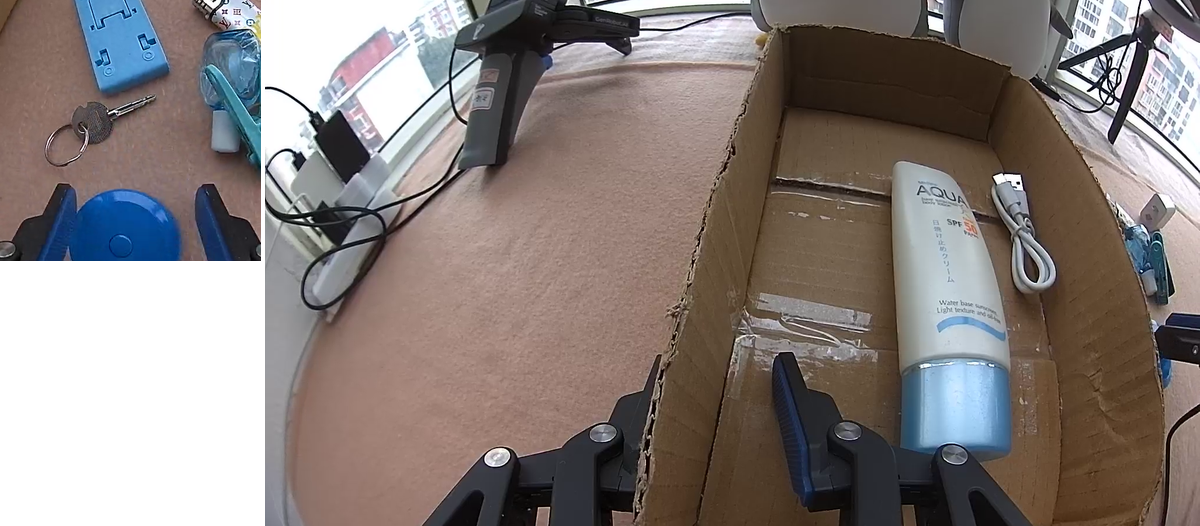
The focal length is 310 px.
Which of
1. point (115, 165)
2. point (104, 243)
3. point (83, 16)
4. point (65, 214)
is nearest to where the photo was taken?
point (65, 214)

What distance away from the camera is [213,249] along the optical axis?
0.09 meters

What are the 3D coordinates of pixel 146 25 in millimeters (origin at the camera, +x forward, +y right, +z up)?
(154, 8, 55)

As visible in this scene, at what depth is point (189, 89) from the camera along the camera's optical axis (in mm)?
147

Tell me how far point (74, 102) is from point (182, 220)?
0.08m

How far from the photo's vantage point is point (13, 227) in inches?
5.94

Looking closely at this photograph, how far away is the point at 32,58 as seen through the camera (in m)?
0.17

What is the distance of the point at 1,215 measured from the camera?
0.15 meters

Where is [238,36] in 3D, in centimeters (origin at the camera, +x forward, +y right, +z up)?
(12.7, 4.8, 4.2)

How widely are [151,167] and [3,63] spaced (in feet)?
0.37

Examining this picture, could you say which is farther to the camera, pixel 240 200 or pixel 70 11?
pixel 70 11

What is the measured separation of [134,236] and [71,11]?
135 millimetres

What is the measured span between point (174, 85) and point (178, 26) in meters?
0.04

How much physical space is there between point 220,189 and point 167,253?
37 mm

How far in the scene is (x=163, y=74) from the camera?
152 millimetres

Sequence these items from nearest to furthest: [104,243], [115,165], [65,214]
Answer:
[65,214] → [104,243] → [115,165]

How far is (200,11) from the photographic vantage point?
151 mm

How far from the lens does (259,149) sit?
115mm

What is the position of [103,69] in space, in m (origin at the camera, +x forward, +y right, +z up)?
(0.152, -0.014, 0.031)

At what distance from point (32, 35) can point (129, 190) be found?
0.380ft

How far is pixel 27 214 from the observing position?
151 millimetres

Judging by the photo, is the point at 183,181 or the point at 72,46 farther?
the point at 72,46
